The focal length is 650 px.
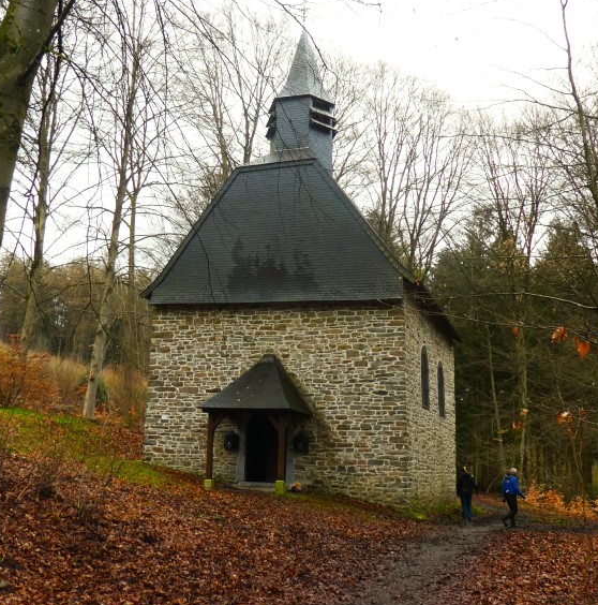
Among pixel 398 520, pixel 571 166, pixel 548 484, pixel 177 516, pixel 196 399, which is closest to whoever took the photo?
pixel 571 166

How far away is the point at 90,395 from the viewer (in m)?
18.1

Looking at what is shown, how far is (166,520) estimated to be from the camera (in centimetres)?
841

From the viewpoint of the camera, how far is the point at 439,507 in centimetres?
1702

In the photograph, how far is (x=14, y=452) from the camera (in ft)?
31.3

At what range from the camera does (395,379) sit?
581 inches

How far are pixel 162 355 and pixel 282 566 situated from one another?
9091 mm

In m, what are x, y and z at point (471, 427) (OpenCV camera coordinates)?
(7.45, 5.42, 28.57)

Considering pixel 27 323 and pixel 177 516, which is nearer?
pixel 177 516

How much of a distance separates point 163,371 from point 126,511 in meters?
7.94

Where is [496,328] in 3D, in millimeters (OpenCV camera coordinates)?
(7643, 1014, 25514)

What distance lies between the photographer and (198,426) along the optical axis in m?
15.6

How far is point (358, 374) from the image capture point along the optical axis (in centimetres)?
1498

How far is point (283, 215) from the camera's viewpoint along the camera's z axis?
16660 mm

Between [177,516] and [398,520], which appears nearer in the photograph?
[177,516]

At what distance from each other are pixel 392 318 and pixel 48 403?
10.6 m

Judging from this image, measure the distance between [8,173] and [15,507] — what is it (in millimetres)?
3530

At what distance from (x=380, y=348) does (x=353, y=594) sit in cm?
816

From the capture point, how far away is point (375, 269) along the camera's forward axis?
15.2m

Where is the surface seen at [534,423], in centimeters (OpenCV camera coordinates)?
(870, 447, 2451)

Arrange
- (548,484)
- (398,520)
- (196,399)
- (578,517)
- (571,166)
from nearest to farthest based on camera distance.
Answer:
(571,166) → (398,520) → (196,399) → (578,517) → (548,484)

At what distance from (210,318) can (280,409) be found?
11.3 feet
